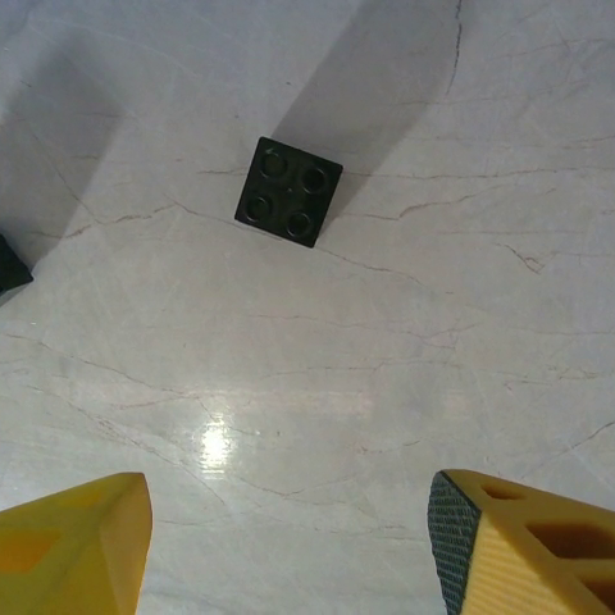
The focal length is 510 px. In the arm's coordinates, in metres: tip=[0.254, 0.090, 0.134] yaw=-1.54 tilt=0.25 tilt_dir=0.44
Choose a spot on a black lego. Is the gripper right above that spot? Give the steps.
Black lego: pixel (291, 190)
Going straight down, the gripper lands at: (318, 326)
Offset right in the picture: about -0.009 m
Offset up in the picture: about 0.056 m
Picture right, in the arm's axes = (cos(yaw), sin(yaw)) = (cos(-1.54), sin(-1.54)) = (0.031, -1.000)
Picture up, in the arm's axes = (-sin(yaw), cos(yaw)) = (1.000, 0.031)
Move = offset right * picture right + offset up * picture up = -0.009 * (0.031, -1.000) + 0.056 * (1.000, 0.031) = (0.056, 0.011) m
Goal = tip + move = (0.254, 0.090) + (0.056, 0.011) = (0.310, 0.101) m
Distance to move = sqrt(0.056^2 + 0.011^2) = 0.057 m
Lined up (within 0.02 m)? 0.057 >= 0.02, so no
